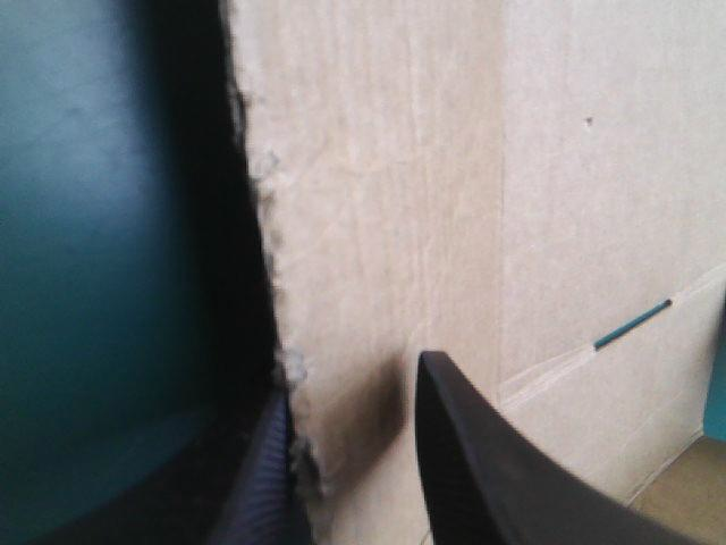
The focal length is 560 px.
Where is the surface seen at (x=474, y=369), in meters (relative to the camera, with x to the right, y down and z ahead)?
(0.033, 0.036, 0.162)

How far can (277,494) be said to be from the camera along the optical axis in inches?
3.59

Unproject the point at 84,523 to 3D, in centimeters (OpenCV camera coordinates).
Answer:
(-3.0, 3.0, 6.1)

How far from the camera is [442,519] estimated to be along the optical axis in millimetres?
94

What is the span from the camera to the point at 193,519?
0.062 metres

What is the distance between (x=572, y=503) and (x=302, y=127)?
2.70 inches

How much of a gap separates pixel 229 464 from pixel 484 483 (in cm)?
3.3

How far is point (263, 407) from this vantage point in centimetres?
9.1

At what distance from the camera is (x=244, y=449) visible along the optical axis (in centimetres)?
7.9

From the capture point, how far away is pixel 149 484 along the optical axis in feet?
0.232

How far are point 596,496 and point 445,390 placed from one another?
0.104 feet

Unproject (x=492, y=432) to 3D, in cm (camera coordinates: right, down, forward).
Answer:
(2.0, 2.8, 8.5)

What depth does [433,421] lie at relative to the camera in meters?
0.100

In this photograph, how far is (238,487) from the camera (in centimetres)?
6.9

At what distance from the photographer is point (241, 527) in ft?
0.210
